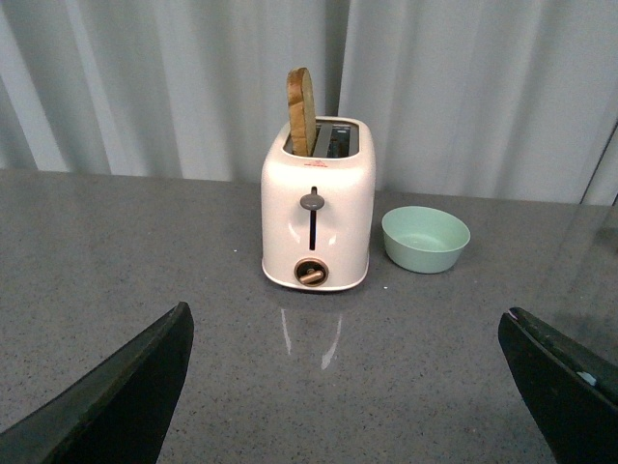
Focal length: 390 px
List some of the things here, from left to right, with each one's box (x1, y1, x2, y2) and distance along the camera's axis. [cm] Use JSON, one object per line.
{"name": "white toaster", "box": [261, 117, 376, 291], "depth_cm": 40.1}
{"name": "brown bread slice", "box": [287, 68, 316, 157], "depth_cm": 42.4}
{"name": "mint green bowl", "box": [382, 206, 470, 274], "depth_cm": 58.6}

